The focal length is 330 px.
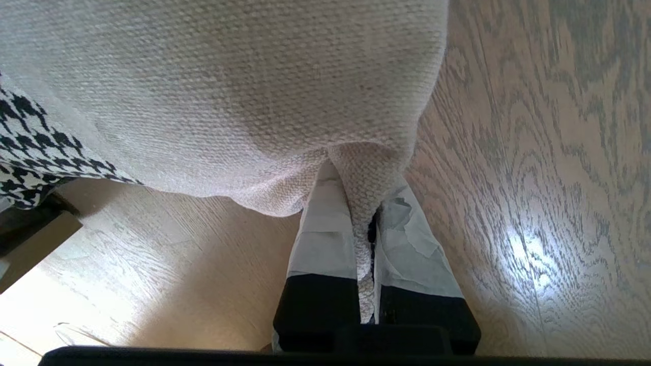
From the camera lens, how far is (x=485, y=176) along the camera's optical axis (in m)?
0.328

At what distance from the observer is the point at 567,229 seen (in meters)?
0.339

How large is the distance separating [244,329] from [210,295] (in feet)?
0.434

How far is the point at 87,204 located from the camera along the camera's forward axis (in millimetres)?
621

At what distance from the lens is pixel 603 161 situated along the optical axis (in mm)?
282

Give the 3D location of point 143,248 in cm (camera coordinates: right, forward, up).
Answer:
(-36.6, 67.1, -13.4)

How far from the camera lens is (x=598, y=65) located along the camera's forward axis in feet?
0.780

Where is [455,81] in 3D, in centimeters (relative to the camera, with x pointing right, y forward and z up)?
(11.3, 27.8, 8.6)

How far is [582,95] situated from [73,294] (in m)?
1.325

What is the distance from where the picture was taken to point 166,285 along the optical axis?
2.500ft

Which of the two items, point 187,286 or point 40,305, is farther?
point 40,305

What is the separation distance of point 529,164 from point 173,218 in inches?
20.64

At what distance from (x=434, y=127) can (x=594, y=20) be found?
0.134 m

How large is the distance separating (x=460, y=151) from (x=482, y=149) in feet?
0.066

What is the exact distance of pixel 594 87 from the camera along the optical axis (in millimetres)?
248

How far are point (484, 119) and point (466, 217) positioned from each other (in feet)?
0.410

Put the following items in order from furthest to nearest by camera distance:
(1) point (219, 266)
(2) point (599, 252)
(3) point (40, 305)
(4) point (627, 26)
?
(3) point (40, 305) > (1) point (219, 266) > (2) point (599, 252) > (4) point (627, 26)

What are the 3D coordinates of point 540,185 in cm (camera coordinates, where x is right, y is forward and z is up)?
(21.2, 31.6, -0.3)

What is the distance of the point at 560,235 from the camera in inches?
13.62

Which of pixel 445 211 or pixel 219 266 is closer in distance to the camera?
pixel 445 211

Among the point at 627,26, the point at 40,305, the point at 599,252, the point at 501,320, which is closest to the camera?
the point at 627,26

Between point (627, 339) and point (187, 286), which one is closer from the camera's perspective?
point (627, 339)

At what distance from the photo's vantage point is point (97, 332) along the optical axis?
1.251 meters
